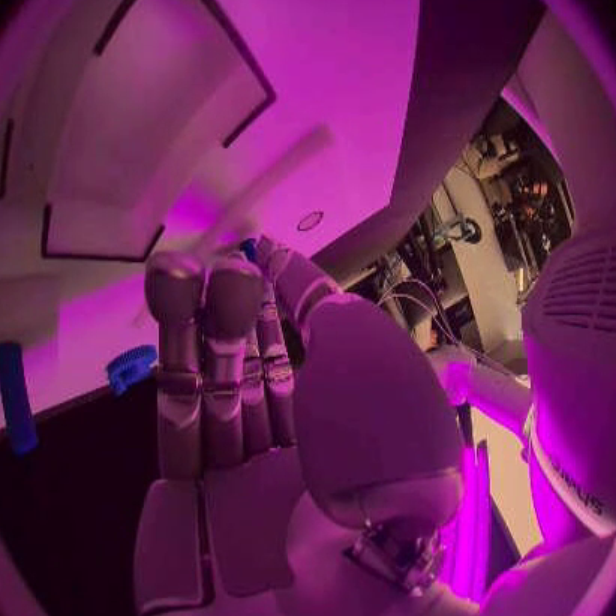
the spot at 316,123 camera depth: 7.8 cm
depth separation the spot at 233,200 to the spot at 354,192: 6.7 cm
the spot at 252,189 to the spot at 448,367 straight line: 53.1 cm
farther item, the spot at 252,189 vs the spot at 448,367: the spot at 448,367
